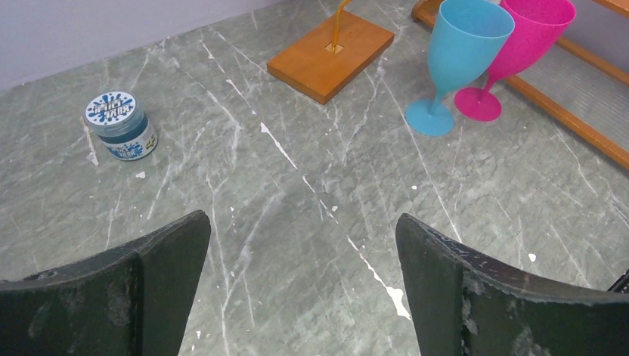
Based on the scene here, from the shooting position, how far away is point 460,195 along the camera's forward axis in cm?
42.8

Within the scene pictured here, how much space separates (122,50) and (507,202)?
0.655 m

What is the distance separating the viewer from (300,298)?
0.352 metres

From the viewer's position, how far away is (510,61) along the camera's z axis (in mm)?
418

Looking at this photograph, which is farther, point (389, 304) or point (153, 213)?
point (153, 213)

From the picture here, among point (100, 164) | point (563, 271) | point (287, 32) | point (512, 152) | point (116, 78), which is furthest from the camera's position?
point (287, 32)

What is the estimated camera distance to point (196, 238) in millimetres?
133

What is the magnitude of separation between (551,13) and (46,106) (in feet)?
2.342

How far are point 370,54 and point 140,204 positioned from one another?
0.421 metres

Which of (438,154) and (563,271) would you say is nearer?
(563,271)

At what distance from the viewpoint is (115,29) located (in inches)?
21.19

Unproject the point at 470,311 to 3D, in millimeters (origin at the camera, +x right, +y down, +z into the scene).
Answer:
(38, 32, 78)

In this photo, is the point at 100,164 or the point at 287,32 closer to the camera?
the point at 100,164

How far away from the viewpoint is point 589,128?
472mm

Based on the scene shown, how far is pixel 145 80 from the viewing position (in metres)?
0.527

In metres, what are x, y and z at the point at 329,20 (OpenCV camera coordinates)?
(0.027, -0.290, 0.601)

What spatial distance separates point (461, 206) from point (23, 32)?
2.200ft

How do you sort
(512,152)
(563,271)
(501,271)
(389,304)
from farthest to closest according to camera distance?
(512,152) → (563,271) → (389,304) → (501,271)

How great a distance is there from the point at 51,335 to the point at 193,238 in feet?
0.230

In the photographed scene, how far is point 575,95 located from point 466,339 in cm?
63.4

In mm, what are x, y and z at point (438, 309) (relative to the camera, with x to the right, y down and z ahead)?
(38, 40, 98)

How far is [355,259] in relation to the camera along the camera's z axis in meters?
0.377

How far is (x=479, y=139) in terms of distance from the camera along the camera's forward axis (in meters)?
0.483
